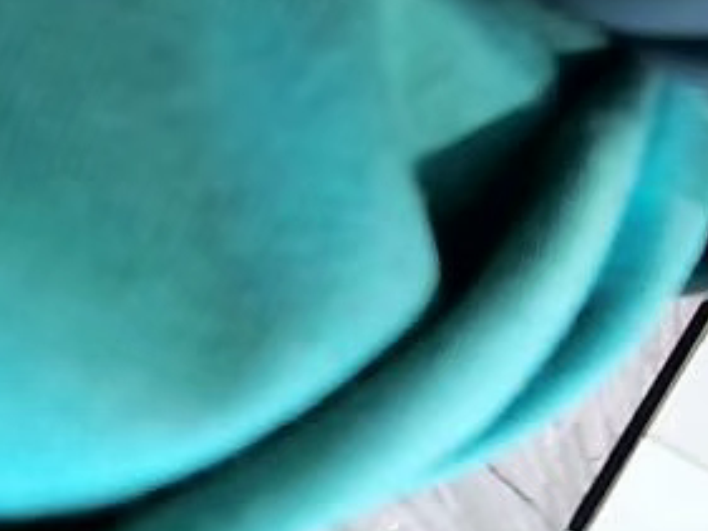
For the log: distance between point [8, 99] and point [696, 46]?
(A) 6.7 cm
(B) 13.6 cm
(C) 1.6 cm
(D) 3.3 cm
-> A
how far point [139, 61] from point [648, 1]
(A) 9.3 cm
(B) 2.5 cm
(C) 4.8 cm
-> C
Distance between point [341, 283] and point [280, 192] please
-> 1.1 cm
